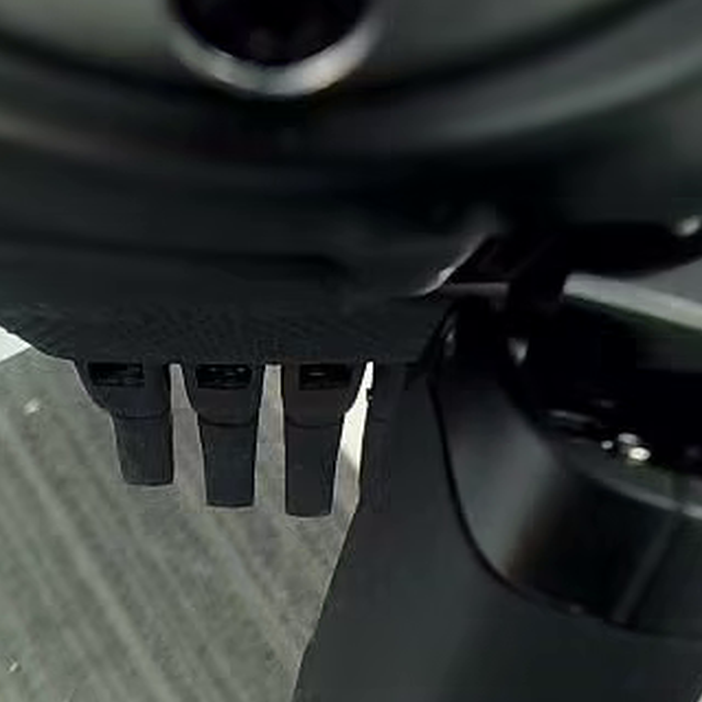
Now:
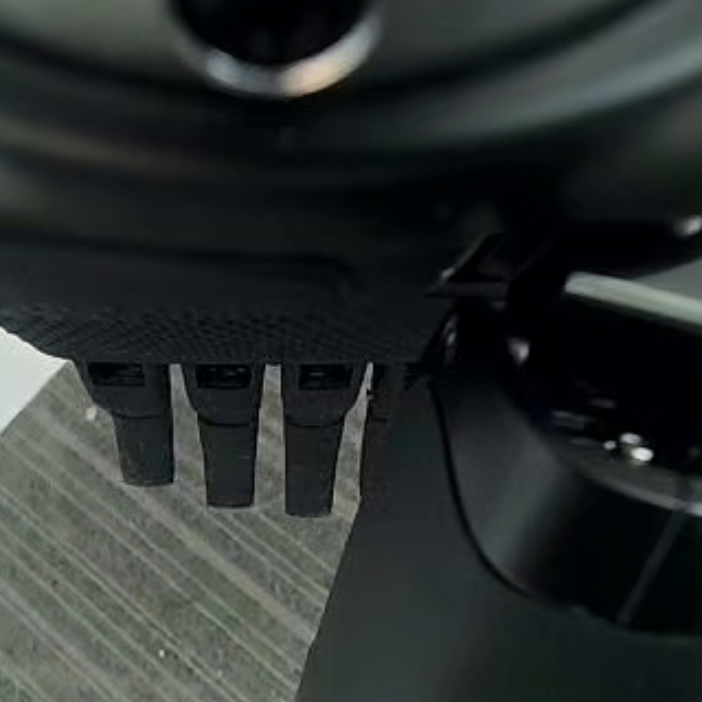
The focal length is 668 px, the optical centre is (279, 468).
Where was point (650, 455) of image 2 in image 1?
on the gripper
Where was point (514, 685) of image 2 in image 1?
on the gripper
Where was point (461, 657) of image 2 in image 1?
on the gripper
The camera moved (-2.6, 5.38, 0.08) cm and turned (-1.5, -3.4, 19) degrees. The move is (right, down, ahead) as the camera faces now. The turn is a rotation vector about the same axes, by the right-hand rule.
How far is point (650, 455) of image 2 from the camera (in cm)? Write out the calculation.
Match in image 1: it moves with the camera, so can't triangulate
Estimated depth ≈ 6.3 cm
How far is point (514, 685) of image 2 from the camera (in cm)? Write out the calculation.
Match in image 1: it moves with the camera, so can't triangulate
Estimated depth ≈ 6.1 cm
